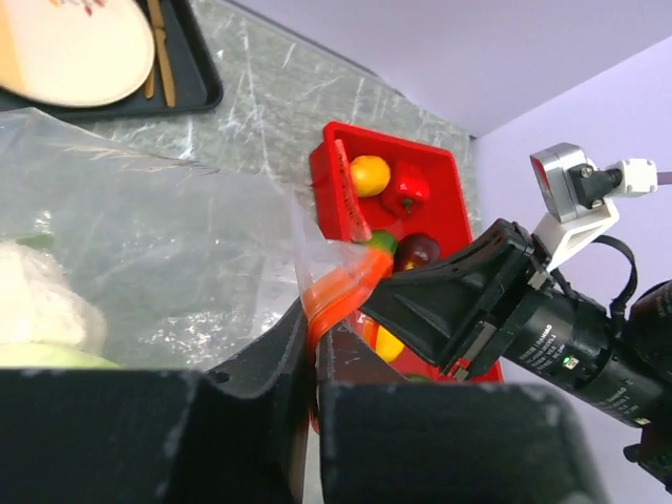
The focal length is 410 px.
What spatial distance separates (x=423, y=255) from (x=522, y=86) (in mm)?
451

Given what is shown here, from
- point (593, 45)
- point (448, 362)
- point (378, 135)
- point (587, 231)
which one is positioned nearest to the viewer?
point (587, 231)

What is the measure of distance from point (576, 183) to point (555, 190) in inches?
0.44

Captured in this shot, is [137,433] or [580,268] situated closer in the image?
[137,433]

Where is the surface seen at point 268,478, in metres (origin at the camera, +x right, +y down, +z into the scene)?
(-0.010, 0.034, 0.063)

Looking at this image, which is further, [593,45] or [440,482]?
[593,45]

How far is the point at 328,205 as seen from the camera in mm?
584

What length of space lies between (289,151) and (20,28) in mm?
336

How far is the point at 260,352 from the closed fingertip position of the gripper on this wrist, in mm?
60

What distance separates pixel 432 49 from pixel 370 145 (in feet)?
0.809

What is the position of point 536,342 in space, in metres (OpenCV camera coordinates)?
(0.122, 0.053, 0.247)

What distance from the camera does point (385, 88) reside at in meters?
0.807

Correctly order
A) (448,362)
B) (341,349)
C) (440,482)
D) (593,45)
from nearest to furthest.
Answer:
(440,482) → (341,349) → (448,362) → (593,45)

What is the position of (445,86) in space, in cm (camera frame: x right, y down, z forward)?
(22.4, -33.8, 82.2)

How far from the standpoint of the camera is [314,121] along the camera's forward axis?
669mm

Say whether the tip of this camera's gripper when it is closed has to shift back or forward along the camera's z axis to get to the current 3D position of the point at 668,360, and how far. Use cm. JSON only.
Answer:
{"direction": "forward", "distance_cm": 7.1}

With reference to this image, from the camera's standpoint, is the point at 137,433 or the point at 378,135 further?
the point at 378,135

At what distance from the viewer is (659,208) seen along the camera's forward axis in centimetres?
67.9

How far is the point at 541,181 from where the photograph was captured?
248 millimetres

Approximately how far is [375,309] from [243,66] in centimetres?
48.3

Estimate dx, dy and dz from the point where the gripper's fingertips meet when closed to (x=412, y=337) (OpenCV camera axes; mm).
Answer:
(58, 38, 129)

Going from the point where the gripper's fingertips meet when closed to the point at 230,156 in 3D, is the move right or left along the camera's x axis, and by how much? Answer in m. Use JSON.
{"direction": "left", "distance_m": 0.136}

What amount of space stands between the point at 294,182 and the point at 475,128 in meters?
0.542

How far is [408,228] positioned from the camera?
733 millimetres

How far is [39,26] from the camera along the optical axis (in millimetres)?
445

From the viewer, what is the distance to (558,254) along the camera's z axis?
238 mm

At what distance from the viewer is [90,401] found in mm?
32
